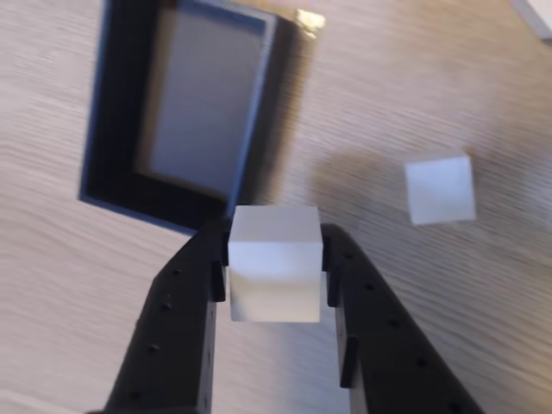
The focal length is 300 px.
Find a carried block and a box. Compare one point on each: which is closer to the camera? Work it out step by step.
Carried block: at (273, 273), depth ≈ 11.0 cm
Box: at (122, 103), depth ≈ 15.6 cm
Depths: 11.0 < 15.6
Answer: carried block
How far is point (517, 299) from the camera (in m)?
0.164
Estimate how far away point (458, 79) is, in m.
0.151
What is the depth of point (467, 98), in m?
0.152
